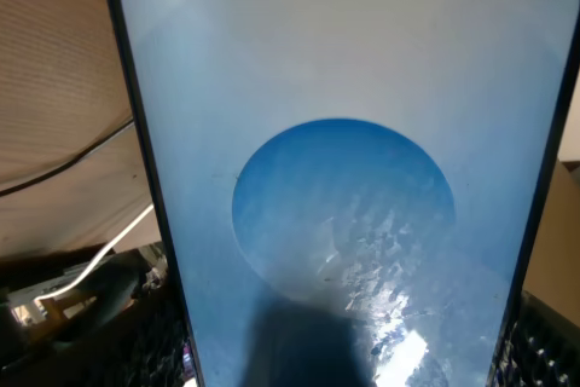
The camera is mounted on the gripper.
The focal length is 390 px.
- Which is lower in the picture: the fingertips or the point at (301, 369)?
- The point at (301, 369).
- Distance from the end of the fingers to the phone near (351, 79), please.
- About 5.6cm.
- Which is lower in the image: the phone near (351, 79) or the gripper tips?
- The gripper tips.
